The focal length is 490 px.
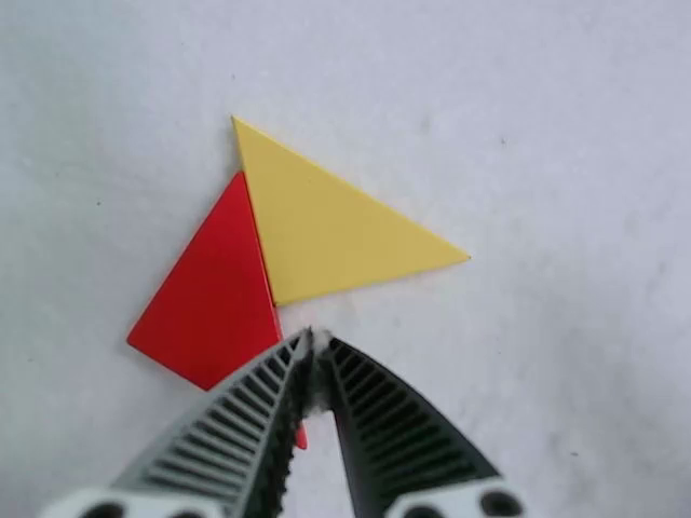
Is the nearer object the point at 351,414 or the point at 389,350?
the point at 351,414

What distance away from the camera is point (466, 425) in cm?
16.0

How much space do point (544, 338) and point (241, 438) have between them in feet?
0.361

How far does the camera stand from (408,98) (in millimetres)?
166

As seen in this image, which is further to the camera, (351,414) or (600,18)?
(600,18)

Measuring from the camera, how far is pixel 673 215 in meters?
0.164

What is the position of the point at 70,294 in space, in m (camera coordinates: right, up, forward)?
(-0.086, -0.013, 0.161)

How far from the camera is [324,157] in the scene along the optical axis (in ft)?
0.538

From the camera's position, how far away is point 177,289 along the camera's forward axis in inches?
6.05

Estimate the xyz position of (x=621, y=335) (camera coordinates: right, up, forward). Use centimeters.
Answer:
(9.4, -2.7, 16.1)

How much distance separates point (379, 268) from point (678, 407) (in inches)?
4.30

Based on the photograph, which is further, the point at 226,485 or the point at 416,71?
the point at 416,71

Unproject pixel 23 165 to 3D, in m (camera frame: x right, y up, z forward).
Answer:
(-0.104, 0.029, 0.165)

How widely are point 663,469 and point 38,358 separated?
8.16 inches

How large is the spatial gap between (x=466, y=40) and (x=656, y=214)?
0.282 ft

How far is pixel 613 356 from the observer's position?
161 millimetres

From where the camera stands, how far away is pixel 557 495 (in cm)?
15.9

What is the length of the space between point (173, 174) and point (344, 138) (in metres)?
0.059

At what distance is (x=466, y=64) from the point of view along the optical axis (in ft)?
0.546

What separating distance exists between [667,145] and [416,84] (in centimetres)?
8.7

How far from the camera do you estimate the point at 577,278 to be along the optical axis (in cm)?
16.2
